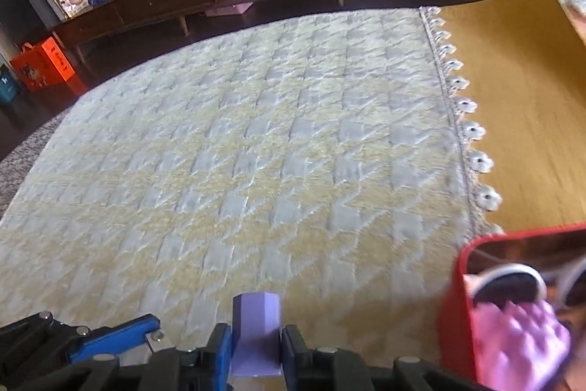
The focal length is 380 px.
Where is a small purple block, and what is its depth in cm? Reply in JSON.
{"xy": [255, 311], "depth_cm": 14.8}
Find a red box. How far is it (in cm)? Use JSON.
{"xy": [455, 327], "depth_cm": 15.2}
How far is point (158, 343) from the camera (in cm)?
21.5
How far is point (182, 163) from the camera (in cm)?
34.7
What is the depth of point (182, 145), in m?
0.363
